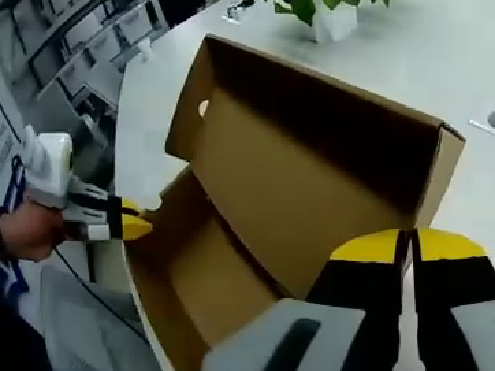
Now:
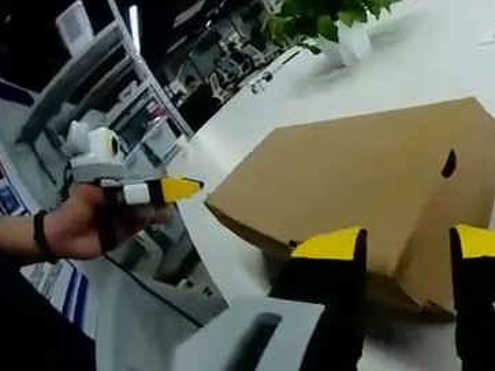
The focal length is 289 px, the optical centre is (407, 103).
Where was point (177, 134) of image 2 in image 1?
[152, 22]
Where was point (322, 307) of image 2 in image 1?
on the gripper
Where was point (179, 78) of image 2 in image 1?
out of view
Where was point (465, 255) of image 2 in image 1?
on the gripper
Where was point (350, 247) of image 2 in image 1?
on the gripper
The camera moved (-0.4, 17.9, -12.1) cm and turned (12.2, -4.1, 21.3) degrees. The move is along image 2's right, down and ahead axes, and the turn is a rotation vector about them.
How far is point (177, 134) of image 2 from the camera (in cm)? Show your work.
Match in image 1: (152, 22)
Lens distortion: too large to triangulate
Depth ≈ 178.1 cm
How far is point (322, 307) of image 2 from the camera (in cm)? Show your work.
Match in image 1: it moves with the camera, so can't triangulate
Depth ≈ 5.7 cm
